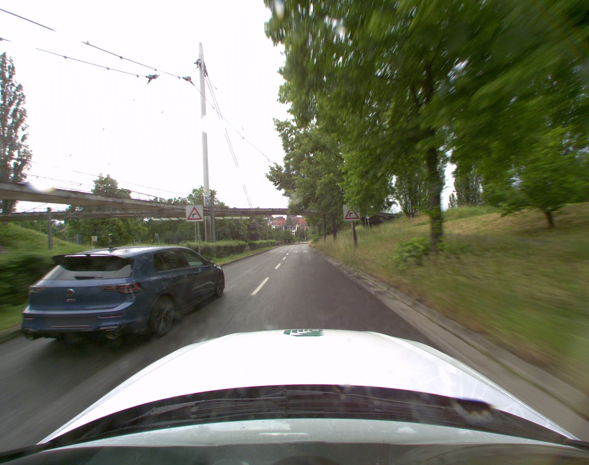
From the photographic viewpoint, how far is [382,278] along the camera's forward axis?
22.8 ft

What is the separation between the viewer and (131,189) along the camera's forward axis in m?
19.1

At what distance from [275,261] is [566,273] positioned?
14.5 metres

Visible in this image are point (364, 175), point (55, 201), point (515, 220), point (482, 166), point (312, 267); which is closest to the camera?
point (364, 175)

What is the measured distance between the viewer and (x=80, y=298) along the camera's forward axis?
2787 millimetres

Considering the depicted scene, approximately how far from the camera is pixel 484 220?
1657 centimetres

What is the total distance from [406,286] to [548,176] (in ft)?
30.7

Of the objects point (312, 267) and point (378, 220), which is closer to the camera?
point (312, 267)

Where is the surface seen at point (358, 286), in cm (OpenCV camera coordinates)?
(195, 161, 718)

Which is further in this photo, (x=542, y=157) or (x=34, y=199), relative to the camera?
(x=34, y=199)

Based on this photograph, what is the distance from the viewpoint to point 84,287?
2828mm

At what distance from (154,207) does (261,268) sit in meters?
16.7

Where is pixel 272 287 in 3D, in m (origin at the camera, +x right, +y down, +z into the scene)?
(-0.67, 1.68, 7.42)

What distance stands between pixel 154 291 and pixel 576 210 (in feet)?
58.1

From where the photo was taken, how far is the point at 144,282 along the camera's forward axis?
11.6 ft

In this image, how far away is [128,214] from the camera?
28.7 metres

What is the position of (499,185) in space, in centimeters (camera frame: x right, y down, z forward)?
(913, -207, 1054)

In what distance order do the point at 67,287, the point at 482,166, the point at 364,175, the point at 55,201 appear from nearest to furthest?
the point at 67,287, the point at 364,175, the point at 482,166, the point at 55,201

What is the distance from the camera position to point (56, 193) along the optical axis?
13.4m

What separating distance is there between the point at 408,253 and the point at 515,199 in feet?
29.9

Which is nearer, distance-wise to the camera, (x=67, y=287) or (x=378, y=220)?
(x=67, y=287)

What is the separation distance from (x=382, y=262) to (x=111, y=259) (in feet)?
21.3

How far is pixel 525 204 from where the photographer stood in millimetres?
11613
